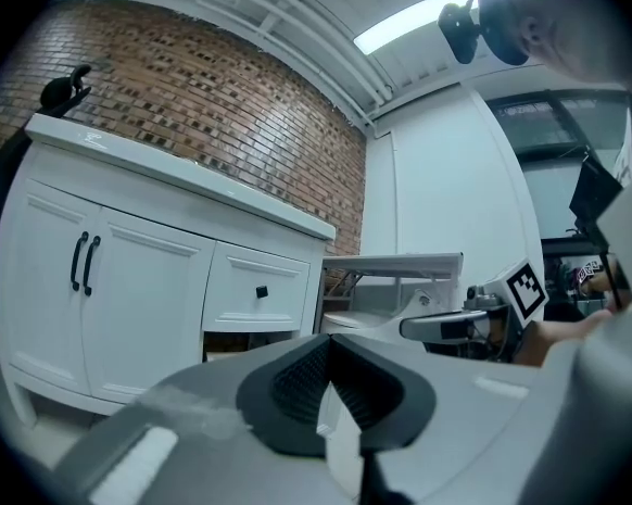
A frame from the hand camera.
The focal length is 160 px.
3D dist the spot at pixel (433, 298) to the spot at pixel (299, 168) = 108.7 cm
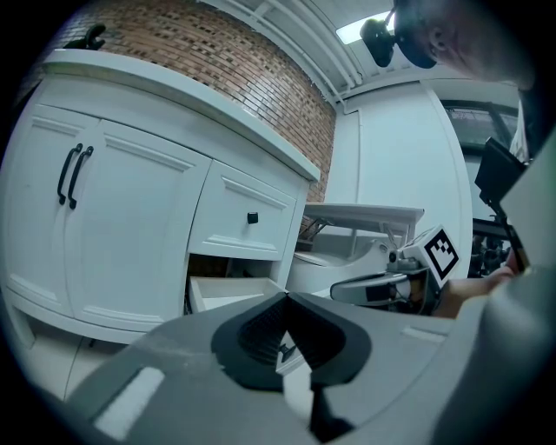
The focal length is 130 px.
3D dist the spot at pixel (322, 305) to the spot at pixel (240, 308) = 5.5 cm
